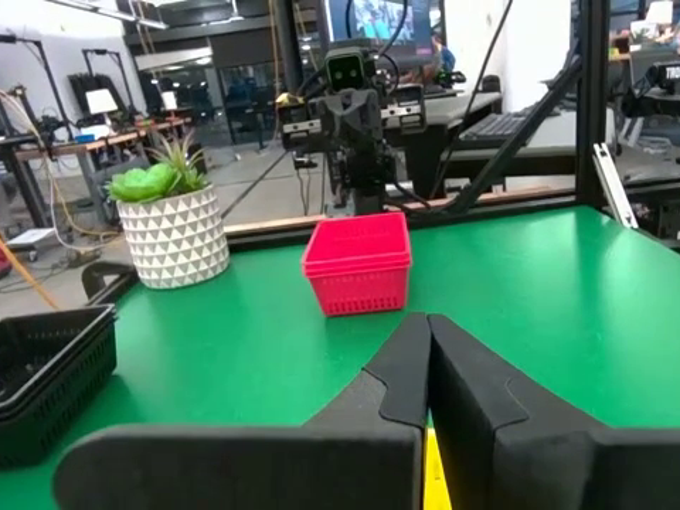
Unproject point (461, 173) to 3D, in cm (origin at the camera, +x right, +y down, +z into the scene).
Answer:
(27.1, -18.2, 100.4)

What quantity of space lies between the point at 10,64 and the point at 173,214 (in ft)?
16.774

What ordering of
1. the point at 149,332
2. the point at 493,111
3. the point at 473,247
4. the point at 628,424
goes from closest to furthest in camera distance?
the point at 628,424 → the point at 149,332 → the point at 473,247 → the point at 493,111

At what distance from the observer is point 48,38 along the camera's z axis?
4.710 metres

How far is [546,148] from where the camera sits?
2.913 ft

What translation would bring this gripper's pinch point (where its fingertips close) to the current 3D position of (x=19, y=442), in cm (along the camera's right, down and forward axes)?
(-25.3, 11.7, 24.4)

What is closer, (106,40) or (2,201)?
(2,201)

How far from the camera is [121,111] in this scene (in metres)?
4.948

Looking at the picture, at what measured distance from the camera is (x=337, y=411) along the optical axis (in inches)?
2.48

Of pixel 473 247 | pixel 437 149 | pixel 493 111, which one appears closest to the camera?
pixel 473 247

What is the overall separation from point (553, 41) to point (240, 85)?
10.421 ft

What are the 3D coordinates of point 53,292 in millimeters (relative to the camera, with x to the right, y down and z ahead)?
(-1999, 264, 3374)

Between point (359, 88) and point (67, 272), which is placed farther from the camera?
point (67, 272)

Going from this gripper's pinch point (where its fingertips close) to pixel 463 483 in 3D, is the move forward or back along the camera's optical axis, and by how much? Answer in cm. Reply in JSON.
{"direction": "back", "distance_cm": 3.8}

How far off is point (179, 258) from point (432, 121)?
62.3 cm

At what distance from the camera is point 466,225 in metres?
0.718

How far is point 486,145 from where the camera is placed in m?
0.954

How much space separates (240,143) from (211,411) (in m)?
5.267

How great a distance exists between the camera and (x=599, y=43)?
2.096 feet

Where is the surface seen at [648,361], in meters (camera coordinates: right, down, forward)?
(0.245, 0.085, 0.341)

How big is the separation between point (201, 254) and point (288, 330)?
23.1 centimetres

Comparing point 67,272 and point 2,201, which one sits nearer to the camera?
point 67,272

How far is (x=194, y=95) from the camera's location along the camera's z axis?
5106 mm

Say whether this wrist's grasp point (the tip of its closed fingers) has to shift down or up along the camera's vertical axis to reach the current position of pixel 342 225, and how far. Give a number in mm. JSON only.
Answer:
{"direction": "up", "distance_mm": 58}

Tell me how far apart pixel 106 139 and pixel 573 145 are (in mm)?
4631

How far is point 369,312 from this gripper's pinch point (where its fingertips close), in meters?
0.396

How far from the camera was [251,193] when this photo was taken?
5040 mm
